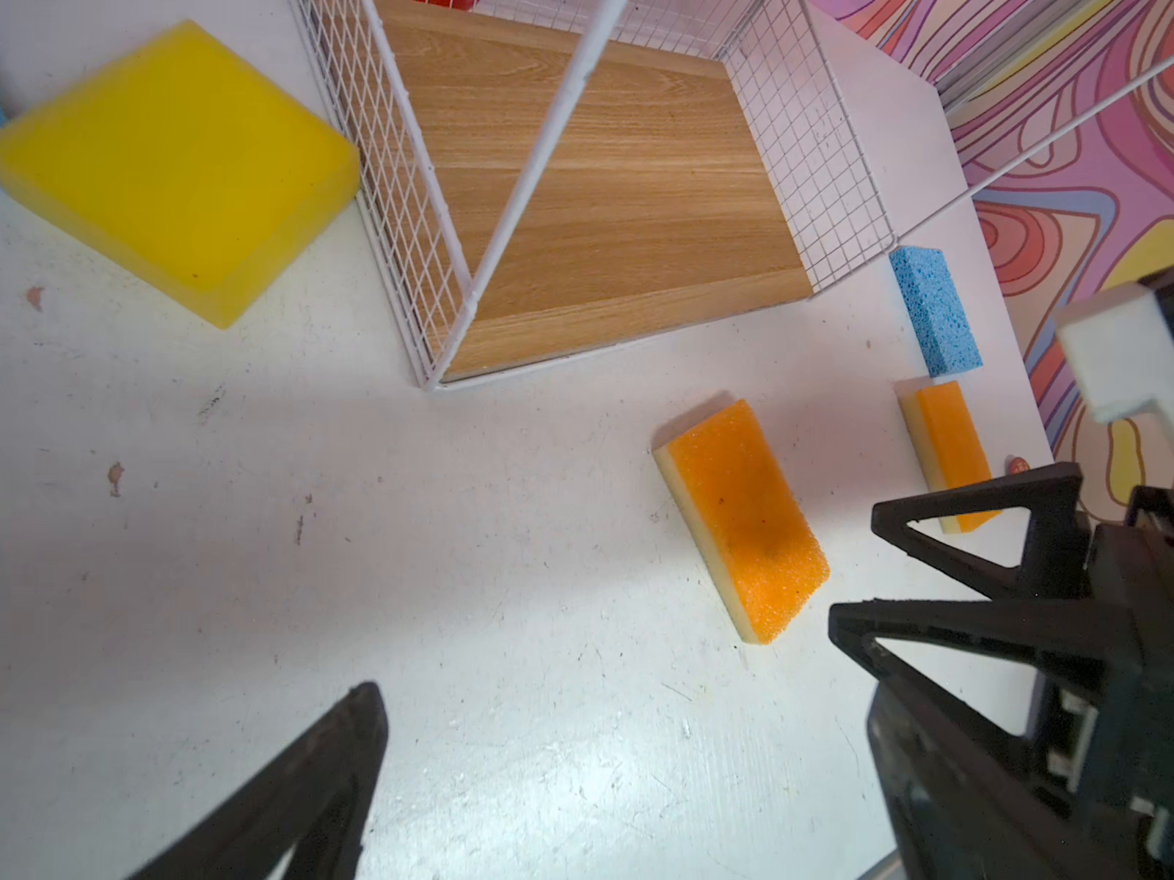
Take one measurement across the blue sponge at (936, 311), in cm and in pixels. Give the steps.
True size: about 12.0 cm
Edge pixels: (914, 247), (957, 372)
Size in pixels = sqrt((957 - 914)^2 + (372 - 247)^2) = 132 px
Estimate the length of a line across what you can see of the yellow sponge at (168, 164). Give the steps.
True size: about 8.6 cm
Edge pixels: (100, 251), (247, 64)
Size in pixels = sqrt((247 - 100)^2 + (251 - 64)^2) = 238 px
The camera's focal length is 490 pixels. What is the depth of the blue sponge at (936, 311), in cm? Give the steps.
Distance from the camera = focal length * true size / size in pixels = 490 * 12.0 / 132 = 44.5 cm
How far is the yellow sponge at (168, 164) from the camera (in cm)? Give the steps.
Distance from the camera = focal length * true size / size in pixels = 490 * 8.6 / 238 = 17.7 cm
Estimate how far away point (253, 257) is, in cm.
18.1
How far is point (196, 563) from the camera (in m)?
0.172
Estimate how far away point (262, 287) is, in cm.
19.7
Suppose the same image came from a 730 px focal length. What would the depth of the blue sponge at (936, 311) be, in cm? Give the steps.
Distance from the camera = focal length * true size / size in pixels = 730 * 12.0 / 132 = 66.4 cm
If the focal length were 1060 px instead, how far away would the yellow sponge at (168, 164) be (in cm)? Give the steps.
Distance from the camera = focal length * true size / size in pixels = 1060 * 8.6 / 238 = 38.3 cm
